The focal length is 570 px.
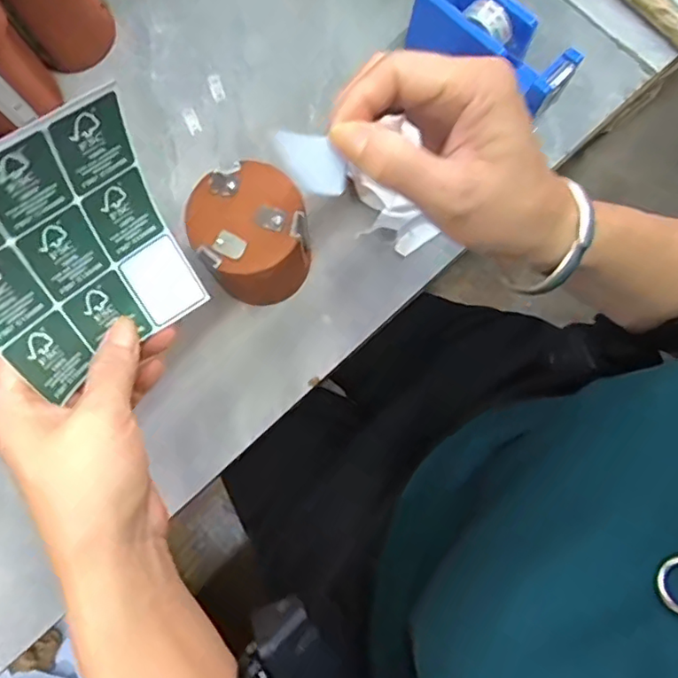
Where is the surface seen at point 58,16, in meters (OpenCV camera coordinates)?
(-0.227, -0.260, 0.432)

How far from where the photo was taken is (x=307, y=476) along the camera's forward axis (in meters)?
0.581

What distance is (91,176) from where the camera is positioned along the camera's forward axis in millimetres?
249

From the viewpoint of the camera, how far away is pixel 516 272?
287 millimetres

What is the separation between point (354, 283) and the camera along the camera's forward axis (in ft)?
1.514

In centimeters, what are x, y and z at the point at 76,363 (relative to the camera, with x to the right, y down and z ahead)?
(-13.9, 1.3, 29.5)

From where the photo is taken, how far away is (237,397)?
0.447m

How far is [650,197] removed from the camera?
50.85 inches

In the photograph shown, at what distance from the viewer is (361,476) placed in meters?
0.576

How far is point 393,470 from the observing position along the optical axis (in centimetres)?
56.8

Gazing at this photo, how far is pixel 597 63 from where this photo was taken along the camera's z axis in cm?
49.2

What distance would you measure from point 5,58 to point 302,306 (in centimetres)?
28.9

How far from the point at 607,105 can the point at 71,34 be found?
1.505 feet

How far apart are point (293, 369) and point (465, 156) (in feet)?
0.812

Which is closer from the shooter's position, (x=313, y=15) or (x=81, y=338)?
(x=81, y=338)

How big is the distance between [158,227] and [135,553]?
162mm

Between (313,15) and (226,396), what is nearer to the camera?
(226,396)

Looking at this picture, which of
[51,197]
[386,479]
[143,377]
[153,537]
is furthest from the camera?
[386,479]

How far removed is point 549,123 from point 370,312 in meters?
0.227

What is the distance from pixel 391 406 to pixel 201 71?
1.166ft

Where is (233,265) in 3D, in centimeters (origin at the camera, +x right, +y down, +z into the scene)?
(-6.9, -4.8, 36.0)

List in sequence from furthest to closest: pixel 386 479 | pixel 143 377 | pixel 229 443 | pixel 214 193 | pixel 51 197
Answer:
pixel 386 479 → pixel 229 443 → pixel 214 193 → pixel 143 377 → pixel 51 197
